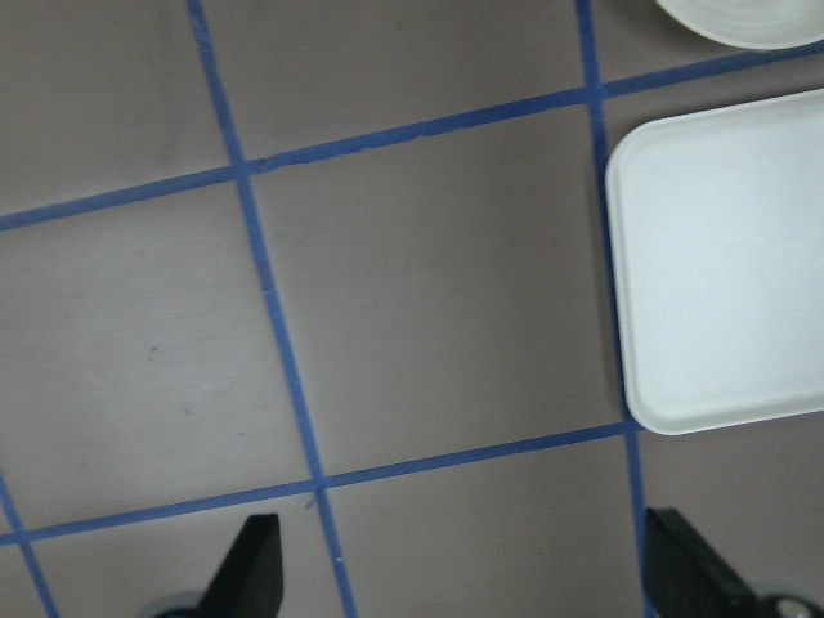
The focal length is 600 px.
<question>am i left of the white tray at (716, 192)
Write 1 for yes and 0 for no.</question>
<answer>1</answer>
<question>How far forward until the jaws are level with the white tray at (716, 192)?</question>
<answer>25.8 cm or so.</answer>
